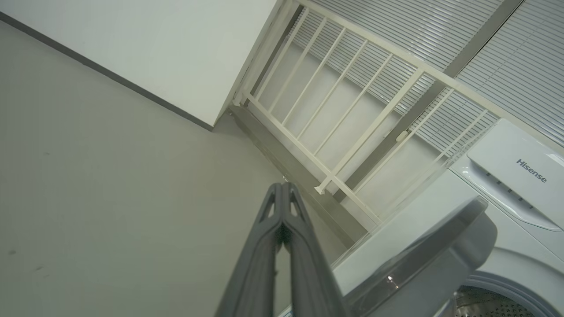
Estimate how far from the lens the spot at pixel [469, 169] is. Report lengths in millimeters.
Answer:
About 339 mm
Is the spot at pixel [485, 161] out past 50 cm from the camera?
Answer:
Nope
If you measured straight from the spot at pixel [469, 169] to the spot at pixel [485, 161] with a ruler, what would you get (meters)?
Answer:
About 0.025 m
